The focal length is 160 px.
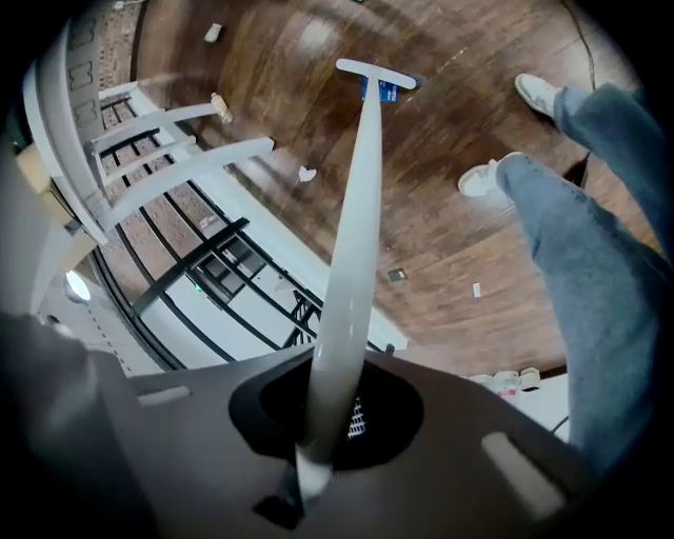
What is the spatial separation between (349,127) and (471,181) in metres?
0.472

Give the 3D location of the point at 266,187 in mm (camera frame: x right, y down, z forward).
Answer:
(-389, -453, 829)

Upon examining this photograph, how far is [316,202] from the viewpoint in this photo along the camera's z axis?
760 millimetres

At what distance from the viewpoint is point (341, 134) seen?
0.498 m

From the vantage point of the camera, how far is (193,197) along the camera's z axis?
328.9cm

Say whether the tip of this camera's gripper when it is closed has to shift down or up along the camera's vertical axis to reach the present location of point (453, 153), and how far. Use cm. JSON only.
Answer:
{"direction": "up", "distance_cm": 42.2}

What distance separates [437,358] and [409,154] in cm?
163.1

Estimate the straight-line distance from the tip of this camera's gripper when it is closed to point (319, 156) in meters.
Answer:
0.712

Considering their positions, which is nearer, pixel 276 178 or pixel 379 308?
pixel 276 178

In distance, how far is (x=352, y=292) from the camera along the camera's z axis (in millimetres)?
93

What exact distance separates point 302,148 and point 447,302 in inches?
42.35

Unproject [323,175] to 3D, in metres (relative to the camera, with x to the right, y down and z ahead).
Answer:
(-0.045, -0.400, 0.646)

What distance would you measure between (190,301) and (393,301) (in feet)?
19.524

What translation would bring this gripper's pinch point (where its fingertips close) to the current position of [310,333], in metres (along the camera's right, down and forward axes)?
(-0.130, 0.332, 0.757)

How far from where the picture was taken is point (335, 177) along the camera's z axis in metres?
0.630

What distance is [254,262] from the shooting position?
21.018ft

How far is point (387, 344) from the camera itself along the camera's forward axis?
3.941 feet

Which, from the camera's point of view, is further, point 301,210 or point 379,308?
point 379,308

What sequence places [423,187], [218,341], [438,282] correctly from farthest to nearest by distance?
[218,341]
[438,282]
[423,187]

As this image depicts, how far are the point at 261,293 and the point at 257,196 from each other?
0.605 metres

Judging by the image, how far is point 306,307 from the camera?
4.304m

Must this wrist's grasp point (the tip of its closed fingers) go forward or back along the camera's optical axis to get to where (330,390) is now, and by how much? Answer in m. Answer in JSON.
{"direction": "back", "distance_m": 0.033}

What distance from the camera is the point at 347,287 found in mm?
94

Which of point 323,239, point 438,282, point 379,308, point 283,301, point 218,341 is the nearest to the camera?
point 438,282

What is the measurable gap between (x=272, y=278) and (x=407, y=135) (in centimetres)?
617.8

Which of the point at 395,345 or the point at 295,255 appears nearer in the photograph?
the point at 295,255

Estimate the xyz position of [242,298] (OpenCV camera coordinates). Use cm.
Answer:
(-327.7, 117.1, 519.9)
